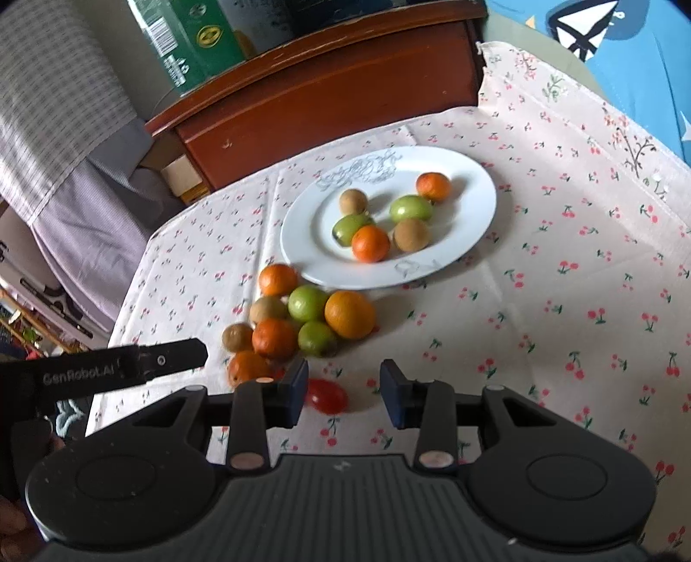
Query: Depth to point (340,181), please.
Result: About 0.341 m
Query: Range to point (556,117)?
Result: About 0.231 m
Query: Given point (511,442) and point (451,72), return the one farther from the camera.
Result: Point (451,72)
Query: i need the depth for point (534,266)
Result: About 0.201 m
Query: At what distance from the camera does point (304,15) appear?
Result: About 0.454 m
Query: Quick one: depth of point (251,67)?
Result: About 0.315 m
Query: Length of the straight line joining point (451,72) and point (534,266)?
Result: About 0.309 m
